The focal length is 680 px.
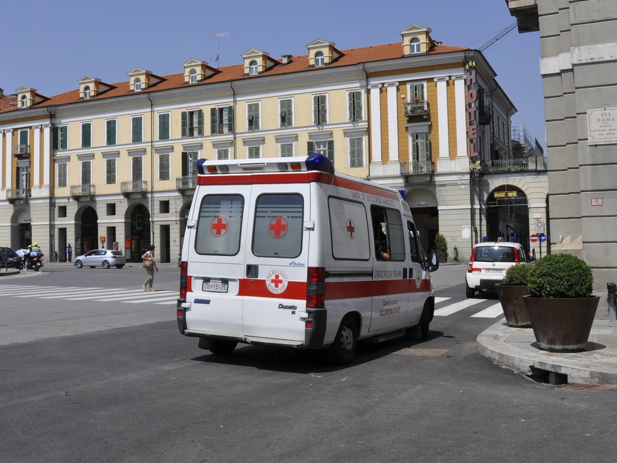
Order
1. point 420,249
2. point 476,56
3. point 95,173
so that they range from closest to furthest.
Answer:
point 420,249
point 476,56
point 95,173

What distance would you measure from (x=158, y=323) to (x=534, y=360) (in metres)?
7.69

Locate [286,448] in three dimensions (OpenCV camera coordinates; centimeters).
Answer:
(-16, 155, 487)

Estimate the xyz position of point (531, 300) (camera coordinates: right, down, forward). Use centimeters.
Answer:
(275, 85, 865)

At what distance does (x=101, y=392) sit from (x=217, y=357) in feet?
8.06

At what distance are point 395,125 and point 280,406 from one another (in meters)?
42.3

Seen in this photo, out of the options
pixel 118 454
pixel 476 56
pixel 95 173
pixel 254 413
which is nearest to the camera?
pixel 118 454

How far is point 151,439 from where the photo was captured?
5013mm

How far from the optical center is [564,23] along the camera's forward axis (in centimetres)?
1315

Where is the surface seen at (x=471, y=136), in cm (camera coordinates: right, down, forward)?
(1042, -611, 4442)

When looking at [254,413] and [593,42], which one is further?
[593,42]

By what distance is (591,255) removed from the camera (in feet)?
39.3

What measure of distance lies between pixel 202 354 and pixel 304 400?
307cm

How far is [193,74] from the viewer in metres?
54.4

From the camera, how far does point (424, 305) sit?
11166 millimetres

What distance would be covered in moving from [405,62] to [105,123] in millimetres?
25550

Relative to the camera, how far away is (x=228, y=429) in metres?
5.35

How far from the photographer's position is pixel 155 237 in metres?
53.5

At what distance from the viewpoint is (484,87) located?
165 ft

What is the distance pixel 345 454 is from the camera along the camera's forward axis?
4762 millimetres

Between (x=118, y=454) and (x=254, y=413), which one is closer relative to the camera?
(x=118, y=454)

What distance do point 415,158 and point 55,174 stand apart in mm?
31298

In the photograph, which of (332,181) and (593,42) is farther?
(593,42)
